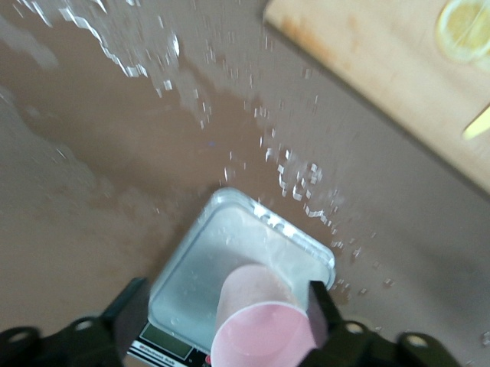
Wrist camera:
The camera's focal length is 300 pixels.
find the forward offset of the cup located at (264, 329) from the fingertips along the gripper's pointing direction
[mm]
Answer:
Approximately 90 mm.
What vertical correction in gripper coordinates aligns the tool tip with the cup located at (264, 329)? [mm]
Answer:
Down 71 mm.
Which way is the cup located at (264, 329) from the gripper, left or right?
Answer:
Right.
